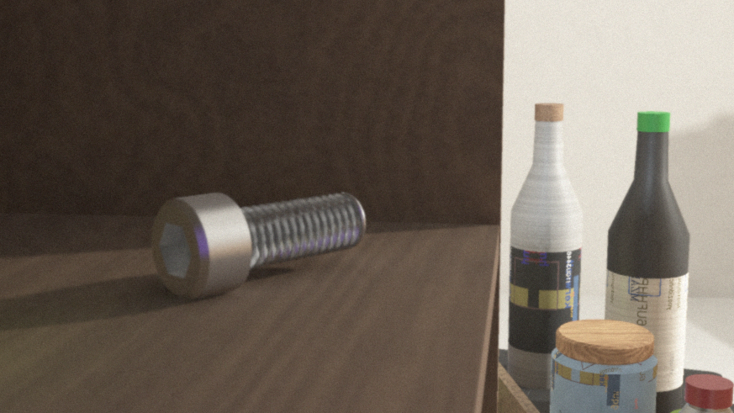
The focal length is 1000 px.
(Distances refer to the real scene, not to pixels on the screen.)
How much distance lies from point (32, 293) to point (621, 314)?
2.377 ft

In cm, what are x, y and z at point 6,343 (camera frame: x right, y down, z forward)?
(-9.4, 3.6, 26.1)

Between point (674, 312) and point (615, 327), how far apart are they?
0.598ft

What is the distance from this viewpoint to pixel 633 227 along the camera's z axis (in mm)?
928

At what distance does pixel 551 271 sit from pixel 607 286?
8.8 cm

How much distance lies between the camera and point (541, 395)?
1.046 metres

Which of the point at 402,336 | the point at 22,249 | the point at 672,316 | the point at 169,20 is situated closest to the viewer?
the point at 402,336

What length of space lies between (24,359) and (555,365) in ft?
1.872

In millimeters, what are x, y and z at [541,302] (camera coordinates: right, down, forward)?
(183, 101, 1048)

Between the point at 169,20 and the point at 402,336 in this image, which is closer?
the point at 402,336

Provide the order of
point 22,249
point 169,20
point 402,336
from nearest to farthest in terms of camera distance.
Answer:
point 402,336
point 22,249
point 169,20

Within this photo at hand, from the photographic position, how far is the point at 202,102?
42.7cm

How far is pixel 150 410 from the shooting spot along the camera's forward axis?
214 millimetres

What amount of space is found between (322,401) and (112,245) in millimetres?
186

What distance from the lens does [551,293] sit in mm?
1045

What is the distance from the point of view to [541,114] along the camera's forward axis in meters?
1.039

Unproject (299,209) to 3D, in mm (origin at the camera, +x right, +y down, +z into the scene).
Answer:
(-22, 1, 323)

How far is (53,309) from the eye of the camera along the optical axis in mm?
293

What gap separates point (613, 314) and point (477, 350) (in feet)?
2.404

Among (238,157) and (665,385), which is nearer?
(238,157)

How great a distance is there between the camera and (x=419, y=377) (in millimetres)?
234

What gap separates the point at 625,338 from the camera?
2.464ft
